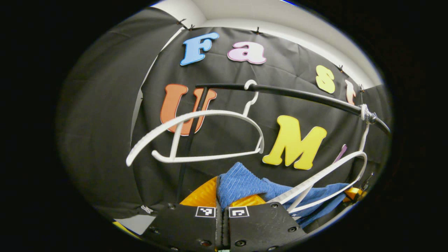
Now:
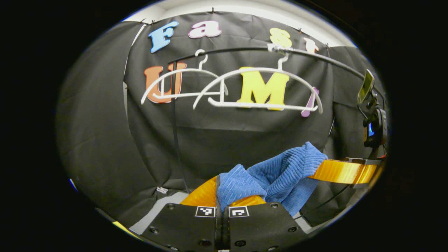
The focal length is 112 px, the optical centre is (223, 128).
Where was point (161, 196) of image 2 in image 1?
[144, 213]
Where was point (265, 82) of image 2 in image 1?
[301, 138]
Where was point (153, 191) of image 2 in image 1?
[136, 206]
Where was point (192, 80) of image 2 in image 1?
[219, 118]
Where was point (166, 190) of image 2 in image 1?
[151, 211]
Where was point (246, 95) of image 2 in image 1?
[277, 151]
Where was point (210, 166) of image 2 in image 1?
hidden
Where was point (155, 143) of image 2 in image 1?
[154, 170]
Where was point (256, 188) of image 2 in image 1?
on the gripper
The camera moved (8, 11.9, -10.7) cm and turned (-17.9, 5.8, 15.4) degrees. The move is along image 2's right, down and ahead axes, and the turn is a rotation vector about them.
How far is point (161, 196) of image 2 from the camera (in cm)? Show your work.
Match in image 1: (144, 213)
Lens distortion: too large to triangulate
Depth by eye ~ 89.4 cm
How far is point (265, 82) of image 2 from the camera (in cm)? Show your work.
Match in image 1: (301, 138)
Lens distortion: too large to triangulate
Depth by eye ~ 59.5 cm
